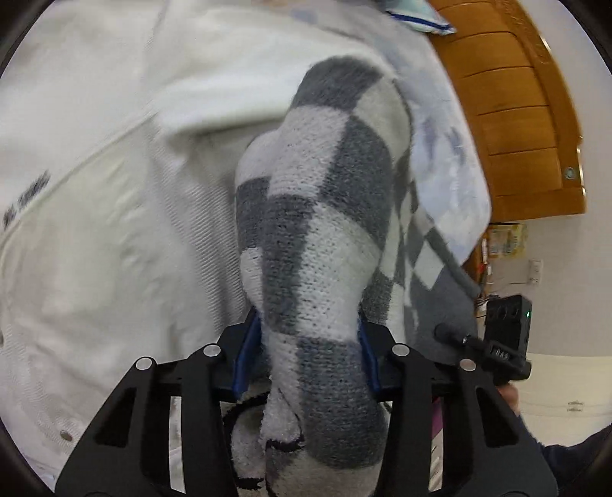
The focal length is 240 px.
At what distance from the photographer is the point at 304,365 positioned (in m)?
0.073

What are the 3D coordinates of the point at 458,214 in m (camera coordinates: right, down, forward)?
(0.456, -0.107, 0.604)

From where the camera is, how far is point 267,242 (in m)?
0.085

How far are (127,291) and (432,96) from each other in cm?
81.2

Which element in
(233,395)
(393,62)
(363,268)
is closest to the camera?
(233,395)

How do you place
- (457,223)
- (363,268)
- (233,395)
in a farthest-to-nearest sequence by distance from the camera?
(457,223)
(363,268)
(233,395)

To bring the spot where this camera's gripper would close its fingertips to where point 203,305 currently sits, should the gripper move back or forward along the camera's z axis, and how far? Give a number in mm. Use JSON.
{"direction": "forward", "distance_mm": 40}

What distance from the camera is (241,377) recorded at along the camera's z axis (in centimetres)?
6.7

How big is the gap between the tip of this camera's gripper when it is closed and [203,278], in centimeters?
9.2

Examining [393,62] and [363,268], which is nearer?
[363,268]

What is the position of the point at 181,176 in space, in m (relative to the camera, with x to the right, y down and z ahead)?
(-0.099, -0.058, 0.159)

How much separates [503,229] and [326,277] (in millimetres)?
1221

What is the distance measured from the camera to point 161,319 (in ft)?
0.508

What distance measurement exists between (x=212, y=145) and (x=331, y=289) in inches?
6.52

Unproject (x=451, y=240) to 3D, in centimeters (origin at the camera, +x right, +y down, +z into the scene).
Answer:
(40.2, -2.7, 57.1)

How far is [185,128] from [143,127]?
0.123 ft

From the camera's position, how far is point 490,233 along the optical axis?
900mm

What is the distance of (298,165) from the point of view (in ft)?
0.273

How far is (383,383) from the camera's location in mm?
64

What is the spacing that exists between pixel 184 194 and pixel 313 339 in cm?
15.0

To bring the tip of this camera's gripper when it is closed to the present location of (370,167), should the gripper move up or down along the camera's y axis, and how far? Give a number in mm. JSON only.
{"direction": "up", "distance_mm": 67}

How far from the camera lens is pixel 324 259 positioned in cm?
8.0

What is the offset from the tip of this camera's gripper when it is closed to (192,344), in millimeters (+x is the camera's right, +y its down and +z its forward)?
(-94, 42, 34)

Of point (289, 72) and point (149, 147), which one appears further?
point (289, 72)

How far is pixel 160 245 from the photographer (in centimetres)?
15.4

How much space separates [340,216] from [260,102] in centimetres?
18.2
